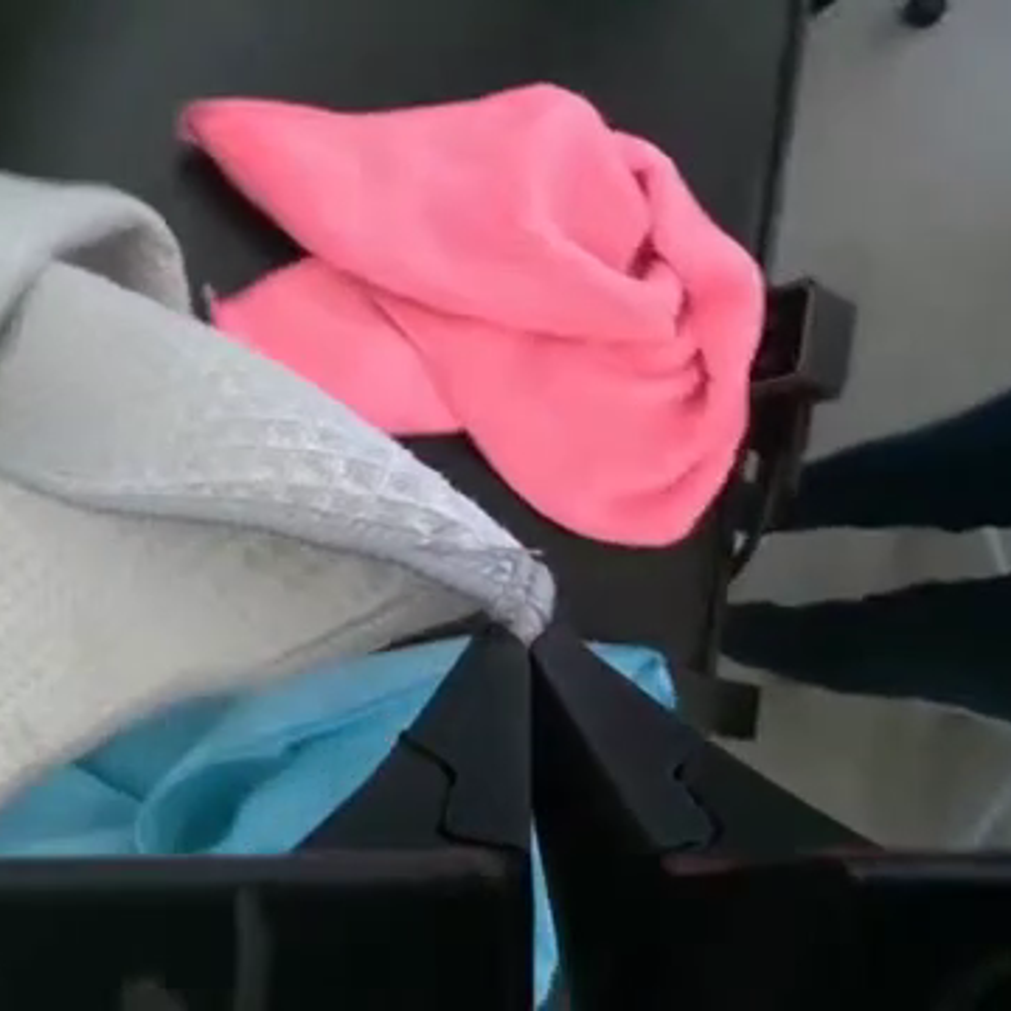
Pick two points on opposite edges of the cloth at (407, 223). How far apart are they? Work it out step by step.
True size ~ 23.6 cm
Endpoints: (192, 106), (745, 406)
Size in pixels = sqrt((745 - 192)**2 + (406 - 106)**2) = 629 px
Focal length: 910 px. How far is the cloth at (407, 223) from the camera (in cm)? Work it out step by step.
Distance = focal length * true size / size in pixels = 910 * 23.6 / 629 = 34.1 cm
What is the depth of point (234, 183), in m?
0.34
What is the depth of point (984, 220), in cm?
157.1
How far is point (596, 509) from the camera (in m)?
0.36
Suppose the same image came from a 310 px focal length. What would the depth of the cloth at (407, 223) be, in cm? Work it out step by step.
Distance = focal length * true size / size in pixels = 310 * 23.6 / 629 = 11.6 cm
